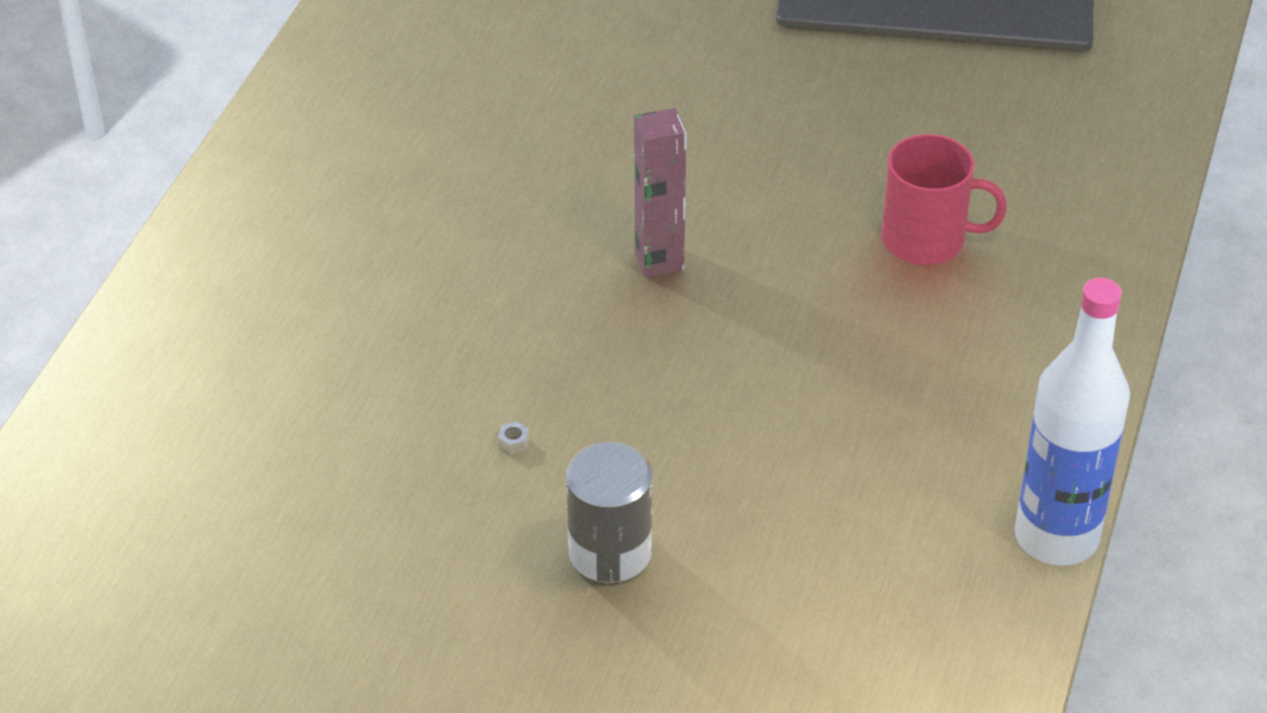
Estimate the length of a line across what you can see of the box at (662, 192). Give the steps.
True size ≈ 4.9 cm
Endpoints: (634, 192), (685, 192)
Size in pixels = 685 - 634 = 51 px
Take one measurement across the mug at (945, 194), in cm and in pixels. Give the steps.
True size ≈ 12.2 cm
Endpoints: (939, 262), (951, 139)
Size in pixels = sqrt((951 - 939)^2 + (262 - 139)^2) = 124 px
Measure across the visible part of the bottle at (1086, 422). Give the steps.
True size ≈ 7.5 cm
Endpoints: (1033, 413), (1123, 429)
Size in pixels = sqrt((1123 - 1033)^2 + (429 - 413)^2) = 91 px
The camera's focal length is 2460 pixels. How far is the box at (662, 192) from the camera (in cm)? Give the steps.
Distance from the camera = focal length * true size / size in pixels = 2460 * 4.9 / 51 = 236.4 cm
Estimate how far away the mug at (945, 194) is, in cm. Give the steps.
Distance from the camera = focal length * true size / size in pixels = 2460 * 12.2 / 124 = 242.0 cm
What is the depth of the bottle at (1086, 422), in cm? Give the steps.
Distance from the camera = focal length * true size / size in pixels = 2460 * 7.5 / 91 = 202.7 cm
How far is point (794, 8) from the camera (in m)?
2.71
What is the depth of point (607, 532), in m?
2.11
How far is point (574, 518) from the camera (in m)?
2.12
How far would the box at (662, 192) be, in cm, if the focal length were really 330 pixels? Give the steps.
Distance from the camera = focal length * true size / size in pixels = 330 * 4.9 / 51 = 31.7 cm
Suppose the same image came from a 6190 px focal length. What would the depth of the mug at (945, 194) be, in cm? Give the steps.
Distance from the camera = focal length * true size / size in pixels = 6190 * 12.2 / 124 = 609.0 cm
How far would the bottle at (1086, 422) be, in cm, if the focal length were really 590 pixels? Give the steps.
Distance from the camera = focal length * true size / size in pixels = 590 * 7.5 / 91 = 48.6 cm
